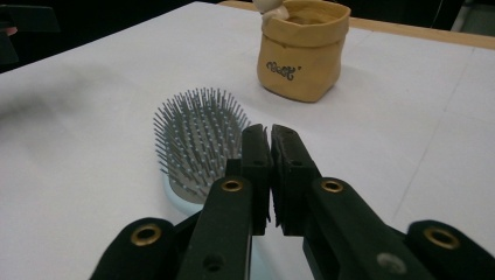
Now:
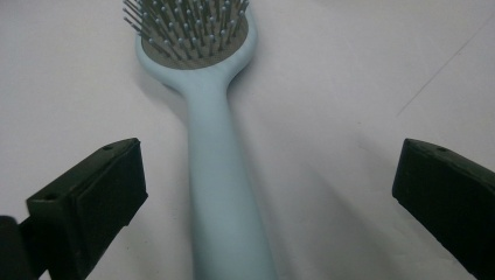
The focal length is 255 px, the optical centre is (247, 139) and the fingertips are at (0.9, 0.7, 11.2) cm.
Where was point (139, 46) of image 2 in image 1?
[167, 184]
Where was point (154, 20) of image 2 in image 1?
[186, 170]
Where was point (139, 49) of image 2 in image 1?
[167, 187]
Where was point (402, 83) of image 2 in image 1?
[387, 189]
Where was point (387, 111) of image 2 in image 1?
[383, 215]
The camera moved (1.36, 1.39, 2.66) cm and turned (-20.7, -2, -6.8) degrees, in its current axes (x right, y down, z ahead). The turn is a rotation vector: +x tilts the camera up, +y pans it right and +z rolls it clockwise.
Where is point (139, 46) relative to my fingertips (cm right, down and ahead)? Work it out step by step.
Same point in image 1: (167, 184)
Lens distortion: small
Corrected for the turn = (167, 184) rotated by (20.7, 2, 6.8) degrees = (177, 82)
Disparity in x = 177 − 139 = 38 px
Pixels from centre = 177 − 247 = -70 px
Depth = (focal length × move right − pixels from centre × move ahead) / disparity = (255 × 1.36 − (-70) × 2.66) / 38 = (346.8 − (-186.2)) / 38 = 533 / 38 = 14.0 cm
Right of the camera = (x − centre x) × depth / focal length = (139 − 247) × 14.0 / 255 = -5.9 cm
Down from the camera = (y − centre y) × depth / focal length = (46 − 139) × 14.0 / 255 = -5.1 cm
Offset = (right, down, depth) − fingertips = (-5.9, -5.1, 14.0) − (0.9, 0.7, 11.2) = (-6.8, -5.8, 2.8) cm
If I closed now, would that point be between the fingertips? no
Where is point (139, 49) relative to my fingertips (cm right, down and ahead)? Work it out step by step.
Same point in image 1: (167, 187)
Lens distortion: small
Corrected for the turn = (167, 187) rotated by (20.7, 2, 6.8) degrees = (177, 85)
Disparity in x = 177 − 139 = 38 px
Pixels from centre = 177 − 247 = -70 px
Depth = (focal length × move right − pixels from centre × move ahead) / disparity = (255 × 1.36 − (-70) × 2.66) / 38 = (346.8 − (-186.2)) / 38 = 533 / 38 = 14.0 cm
Right of the camera = (x − centre x) × depth / focal length = (139 − 247) × 14.0 / 255 = -5.9 cm
Down from the camera = (y − centre y) × depth / focal length = (49 − 139) × 14.0 / 255 = -4.9 cm
Offset = (right, down, depth) − fingertips = (-5.9, -4.9, 14.0) − (0.9, 0.7, 11.2) = (-6.8, -5.6, 2.8) cm
If I closed now, would that point be between the fingertips? no
